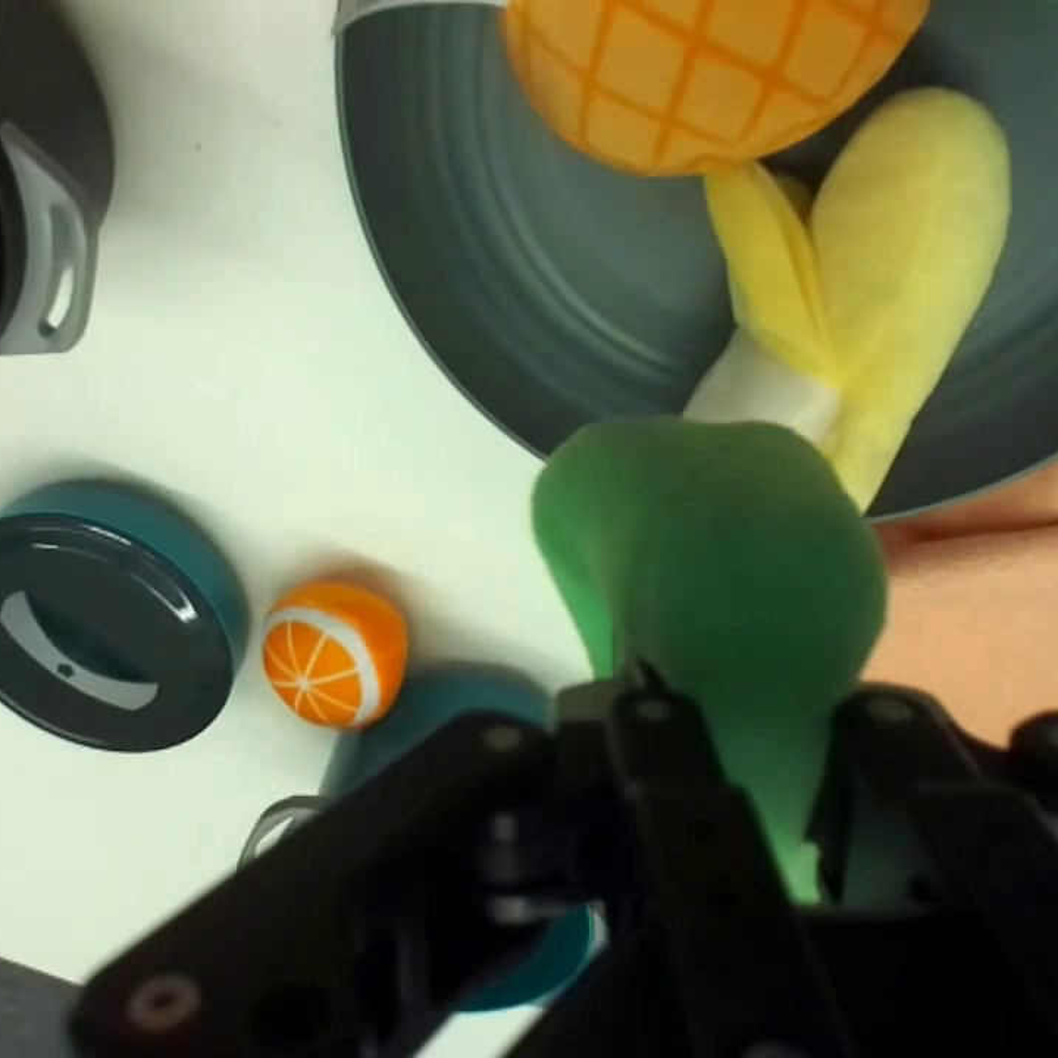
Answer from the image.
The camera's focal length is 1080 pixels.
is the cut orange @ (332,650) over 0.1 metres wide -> No
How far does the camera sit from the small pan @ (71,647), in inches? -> Approx. 15.9 inches
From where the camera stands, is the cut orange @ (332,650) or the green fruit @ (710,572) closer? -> The green fruit
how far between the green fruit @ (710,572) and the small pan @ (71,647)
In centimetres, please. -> Approx. 31.7 centimetres
